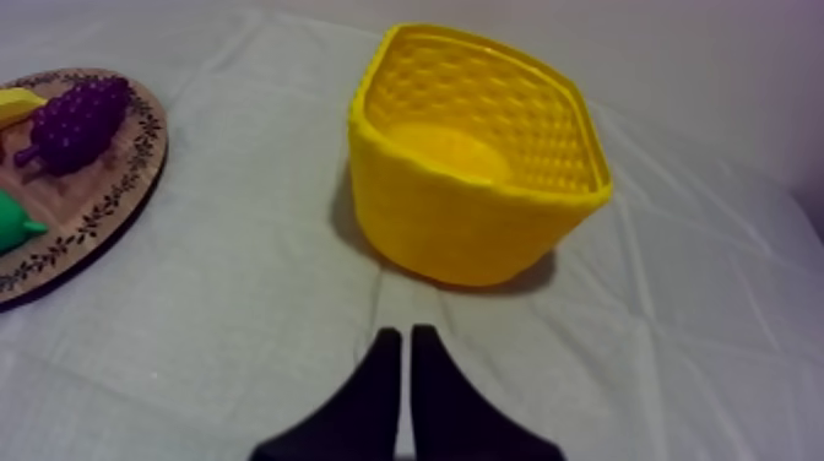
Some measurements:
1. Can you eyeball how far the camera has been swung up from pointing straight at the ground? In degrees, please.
44 degrees
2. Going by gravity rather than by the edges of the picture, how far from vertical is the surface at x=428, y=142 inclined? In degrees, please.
86 degrees
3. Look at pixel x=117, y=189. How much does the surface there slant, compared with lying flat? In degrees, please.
6 degrees
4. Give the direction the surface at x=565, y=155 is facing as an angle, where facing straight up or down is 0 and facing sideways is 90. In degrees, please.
74 degrees
